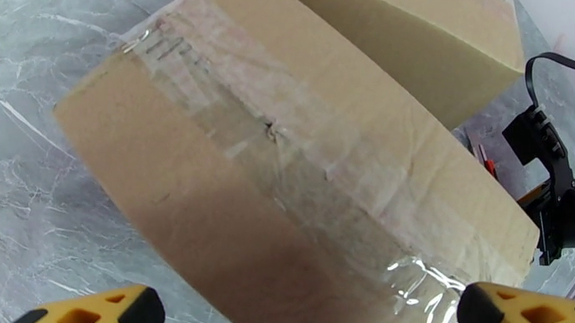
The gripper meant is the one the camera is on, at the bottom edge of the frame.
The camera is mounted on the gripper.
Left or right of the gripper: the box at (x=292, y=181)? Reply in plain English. Left, that's it.
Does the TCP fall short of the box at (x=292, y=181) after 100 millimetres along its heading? No.
